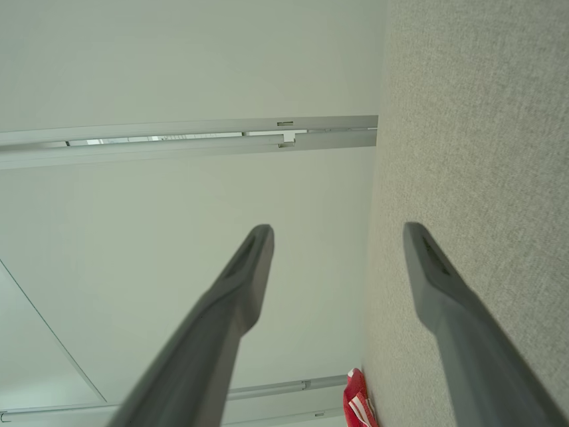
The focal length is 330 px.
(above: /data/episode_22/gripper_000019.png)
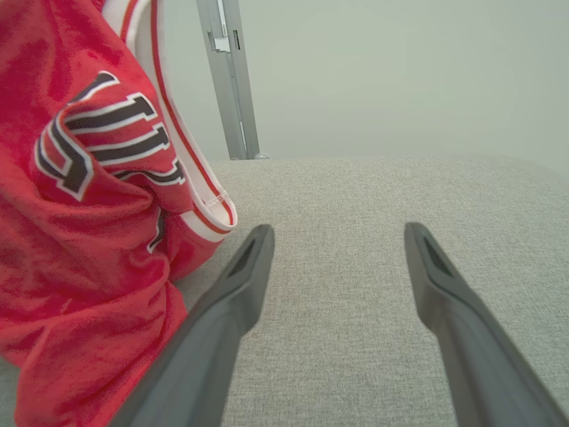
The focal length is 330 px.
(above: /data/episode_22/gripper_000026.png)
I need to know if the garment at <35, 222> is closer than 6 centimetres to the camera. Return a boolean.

false

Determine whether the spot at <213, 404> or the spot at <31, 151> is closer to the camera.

The spot at <213, 404> is in front.

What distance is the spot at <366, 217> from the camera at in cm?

It's about 31.2 centimetres away.

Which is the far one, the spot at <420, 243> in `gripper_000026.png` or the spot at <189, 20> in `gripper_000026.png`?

That would be the spot at <189, 20> in `gripper_000026.png`.

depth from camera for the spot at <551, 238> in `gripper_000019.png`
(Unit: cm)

Looks like 13.0 centimetres.

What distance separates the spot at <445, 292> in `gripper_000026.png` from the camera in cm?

Its depth is about 7.5 centimetres.

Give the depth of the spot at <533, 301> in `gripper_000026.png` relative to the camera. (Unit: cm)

About 21.4 centimetres.

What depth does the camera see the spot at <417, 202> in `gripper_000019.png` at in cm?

Estimated at 27.5 centimetres.

